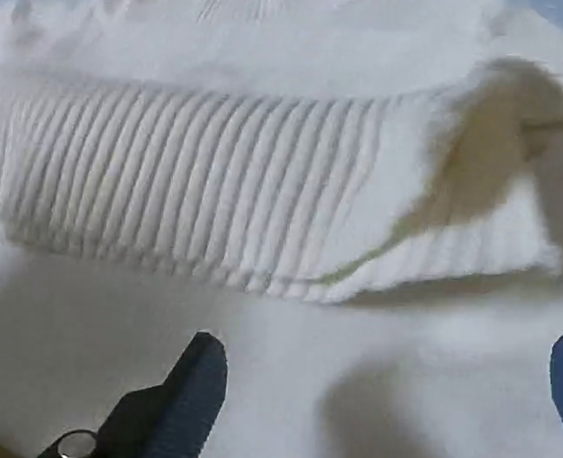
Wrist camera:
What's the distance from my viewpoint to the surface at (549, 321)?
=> About 14 cm.
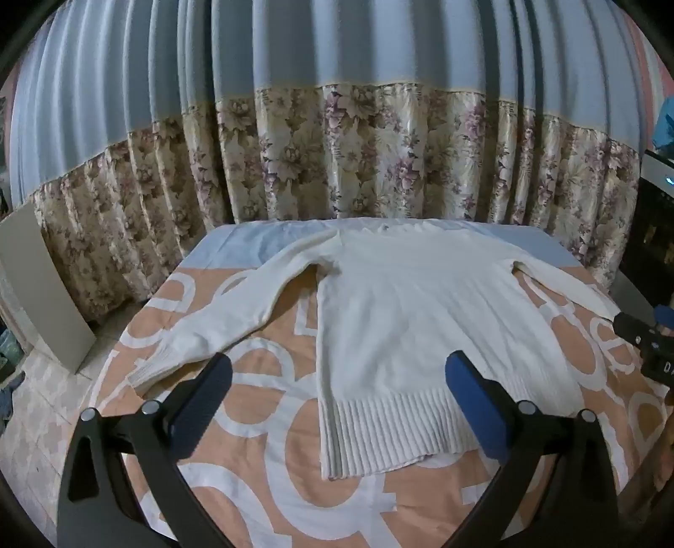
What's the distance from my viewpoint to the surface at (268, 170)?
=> About 75 cm.
